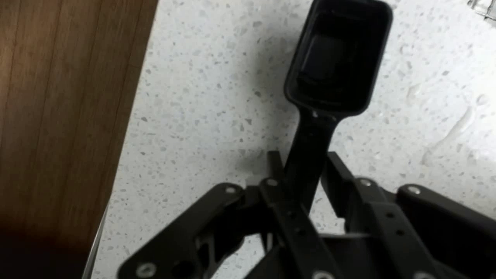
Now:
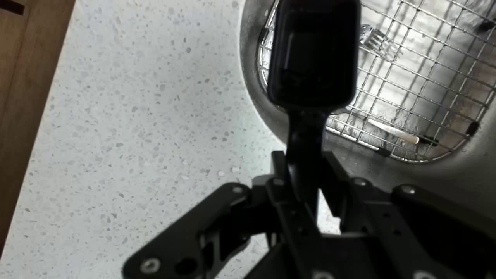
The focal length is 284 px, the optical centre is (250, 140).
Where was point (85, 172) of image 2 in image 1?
[214, 65]
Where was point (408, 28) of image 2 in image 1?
out of view
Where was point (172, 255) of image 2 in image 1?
on the gripper
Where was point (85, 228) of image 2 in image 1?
[212, 139]
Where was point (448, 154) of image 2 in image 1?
out of view
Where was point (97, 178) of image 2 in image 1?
[228, 72]
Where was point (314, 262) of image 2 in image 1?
on the gripper
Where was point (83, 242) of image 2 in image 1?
[210, 158]
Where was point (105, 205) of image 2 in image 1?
[238, 109]
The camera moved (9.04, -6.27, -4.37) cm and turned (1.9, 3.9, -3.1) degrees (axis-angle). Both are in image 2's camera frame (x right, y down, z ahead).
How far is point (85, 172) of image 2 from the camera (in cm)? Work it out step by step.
In image 1: (214, 65)
Lens distortion: small
Corrected for the turn = (214, 65) rotated by (-1.9, -3.9, 3.1) degrees = (198, 72)
Shift in x = 198 − 85 = 113 px
Pixels from centre = 198 − 250 = -52 px
Depth = (focal length × move right − pixels from centre × move ahead) / shift = (284 × 9.04 − (-52) × (-4.37)) / 113 = (2567.36 − 227.24) / 113 = 2340.12 / 113 = 20.7 cm
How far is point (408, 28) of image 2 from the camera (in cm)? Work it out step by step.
In image 1: out of view, so can't triangulate
Estimated depth ≈ 41.3 cm
